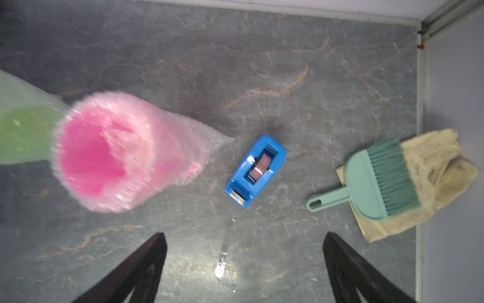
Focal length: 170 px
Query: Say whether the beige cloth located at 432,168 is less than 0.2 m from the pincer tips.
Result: No
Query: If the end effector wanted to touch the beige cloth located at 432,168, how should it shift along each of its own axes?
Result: 0.351 m to the right / 0.086 m down / 0.207 m forward
